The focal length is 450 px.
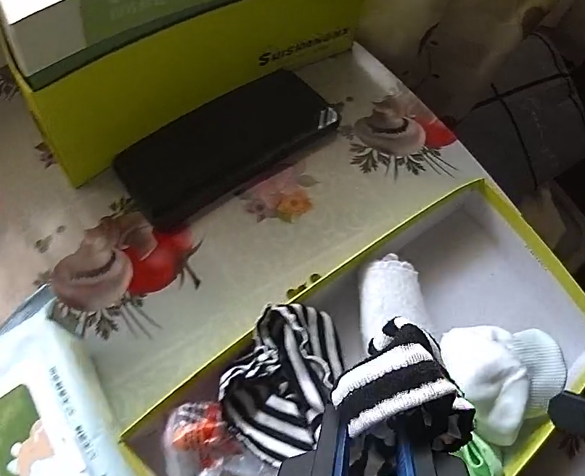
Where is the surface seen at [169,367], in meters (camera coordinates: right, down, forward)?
(-0.074, 0.073, 0.248)

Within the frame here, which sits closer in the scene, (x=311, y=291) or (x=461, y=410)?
(x=461, y=410)

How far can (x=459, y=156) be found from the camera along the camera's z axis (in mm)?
338

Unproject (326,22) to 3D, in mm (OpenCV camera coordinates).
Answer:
(22, -181, 344)

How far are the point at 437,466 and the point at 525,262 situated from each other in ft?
0.808

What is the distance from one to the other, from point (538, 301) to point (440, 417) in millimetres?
229

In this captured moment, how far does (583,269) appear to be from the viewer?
94.0 centimetres

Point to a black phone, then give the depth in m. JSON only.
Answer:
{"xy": [226, 145], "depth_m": 0.316}

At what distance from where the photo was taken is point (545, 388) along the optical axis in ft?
0.712

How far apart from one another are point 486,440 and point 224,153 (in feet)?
0.826

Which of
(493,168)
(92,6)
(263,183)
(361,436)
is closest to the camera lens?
(361,436)

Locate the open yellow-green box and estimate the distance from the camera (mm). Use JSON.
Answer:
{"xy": [538, 247], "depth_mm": 274}

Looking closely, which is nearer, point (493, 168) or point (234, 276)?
point (234, 276)

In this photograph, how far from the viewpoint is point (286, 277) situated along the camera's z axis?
0.282m

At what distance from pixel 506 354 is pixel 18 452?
25.2 centimetres

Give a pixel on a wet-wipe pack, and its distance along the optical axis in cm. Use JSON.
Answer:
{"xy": [37, 458], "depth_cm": 16.0}

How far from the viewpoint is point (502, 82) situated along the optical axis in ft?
1.918

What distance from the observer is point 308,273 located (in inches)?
11.15

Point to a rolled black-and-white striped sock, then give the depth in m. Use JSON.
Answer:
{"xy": [396, 381], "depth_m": 0.102}

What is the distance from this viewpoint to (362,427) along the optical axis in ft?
0.312

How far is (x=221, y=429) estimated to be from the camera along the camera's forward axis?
20.2 cm
